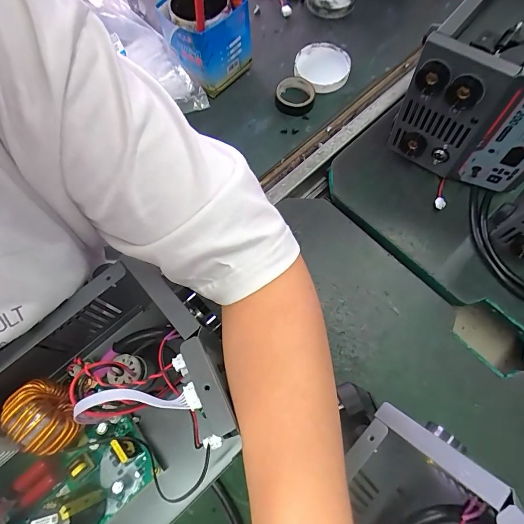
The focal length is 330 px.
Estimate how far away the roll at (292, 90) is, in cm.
50.8
